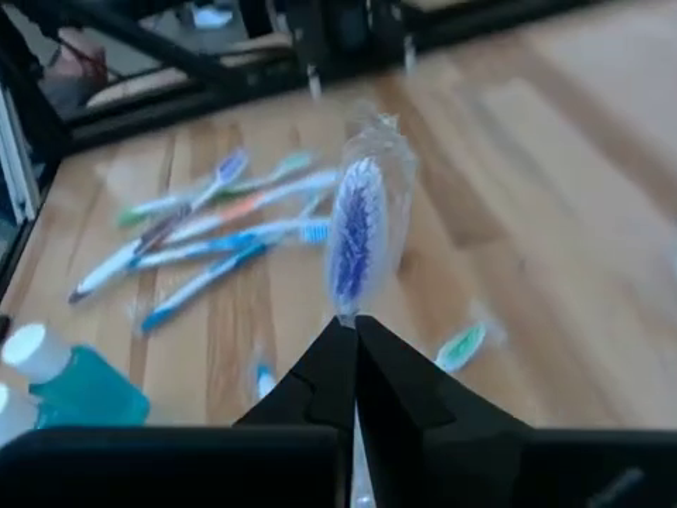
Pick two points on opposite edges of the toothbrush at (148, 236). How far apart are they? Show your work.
Real size ≈ 18.5 cm
Endpoints: (71, 302), (246, 155)
Apparent size = √((246 - 71)² + (302 - 155)²) = 229 px
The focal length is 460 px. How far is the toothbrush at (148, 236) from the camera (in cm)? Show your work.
Distance = focal length × real size / apparent size = 460 × 18.5 / 229 = 37.2 cm
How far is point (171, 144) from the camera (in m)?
0.50
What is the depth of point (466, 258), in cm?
30.6
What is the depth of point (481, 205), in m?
0.34
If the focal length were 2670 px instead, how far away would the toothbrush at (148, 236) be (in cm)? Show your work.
Distance = focal length × real size / apparent size = 2670 × 18.5 / 229 = 215.7 cm
